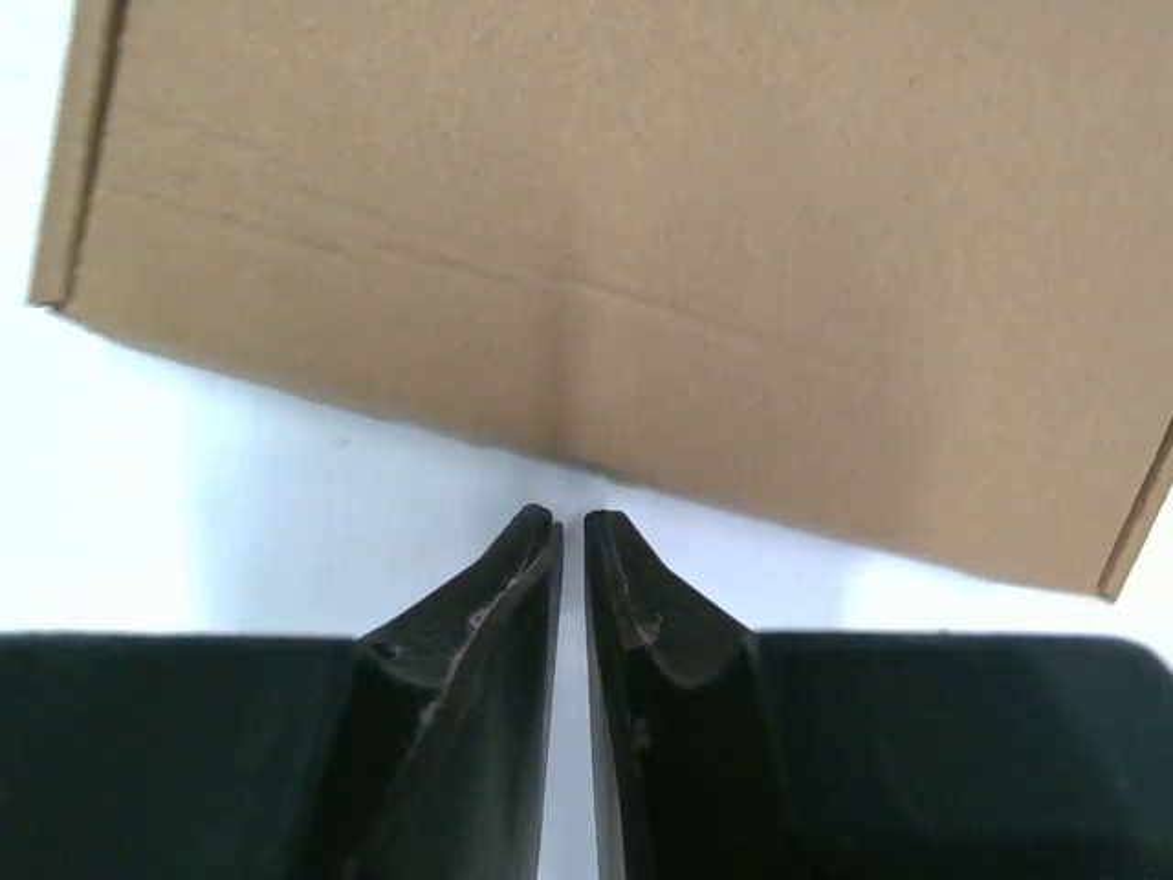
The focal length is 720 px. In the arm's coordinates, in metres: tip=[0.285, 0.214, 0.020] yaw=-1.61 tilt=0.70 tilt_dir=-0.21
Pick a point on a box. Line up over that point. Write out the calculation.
Box: pixel (812, 264)
Spot straight below the gripper: (565, 514)
Offset right in the image ≈ 0.049 m
Offset up in the image ≈ 0.053 m
Image right, in the arm's axes = (cos(yaw), sin(yaw)) = (cos(-1.61), sin(-1.61)) = (-0.039, -0.999)
Image up, in the arm's axes = (-sin(yaw), cos(yaw)) = (0.999, -0.039)
Move = offset right × image right + offset up × image up = 0.049 × (-0.039, -0.999) + 0.053 × (0.999, -0.039) = (0.051, -0.051) m
Goal = tip + move = (0.285, 0.214) + (0.051, -0.051) = (0.336, 0.163) m
Distance to move = √(0.051² + (-0.051)²) = 0.072 m
Already lined up (within 0.02 m)? 0.072 ≥ 0.02, so no
